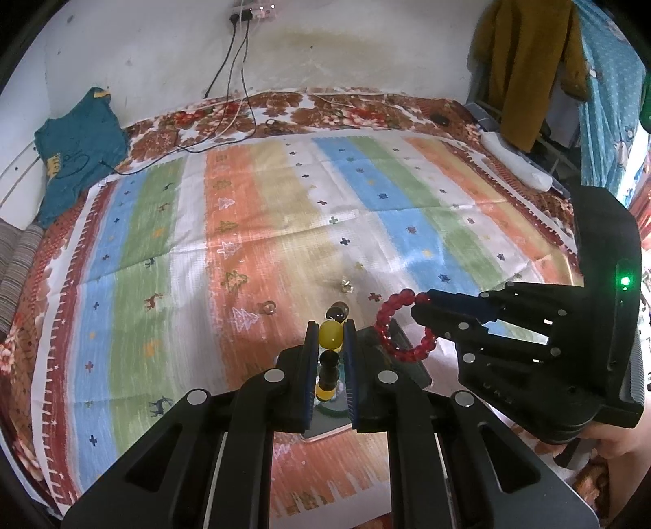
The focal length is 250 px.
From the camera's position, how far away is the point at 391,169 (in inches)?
24.14

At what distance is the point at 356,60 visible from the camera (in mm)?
799

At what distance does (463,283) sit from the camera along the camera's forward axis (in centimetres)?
39.5

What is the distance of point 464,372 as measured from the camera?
4.20 inches

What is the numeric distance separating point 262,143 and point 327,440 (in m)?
0.710

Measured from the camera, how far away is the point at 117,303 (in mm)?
292

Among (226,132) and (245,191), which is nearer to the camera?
(245,191)

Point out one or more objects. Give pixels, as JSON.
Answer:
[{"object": "red bracelet", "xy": [401, 328]}]

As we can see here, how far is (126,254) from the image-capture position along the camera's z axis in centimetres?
35.2

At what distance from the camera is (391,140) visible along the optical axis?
752 mm

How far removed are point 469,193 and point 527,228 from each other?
20.4 centimetres

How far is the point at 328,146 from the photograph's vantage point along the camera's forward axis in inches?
25.92

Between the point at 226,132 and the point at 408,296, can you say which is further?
the point at 226,132

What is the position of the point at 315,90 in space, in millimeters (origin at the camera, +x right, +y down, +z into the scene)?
(-61, -736, 848)

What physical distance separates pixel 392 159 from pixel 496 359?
664 millimetres

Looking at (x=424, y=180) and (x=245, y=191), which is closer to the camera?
(x=245, y=191)

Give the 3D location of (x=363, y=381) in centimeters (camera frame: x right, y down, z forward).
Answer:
(1.1, 3.8, 7.7)

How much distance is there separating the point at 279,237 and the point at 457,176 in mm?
583
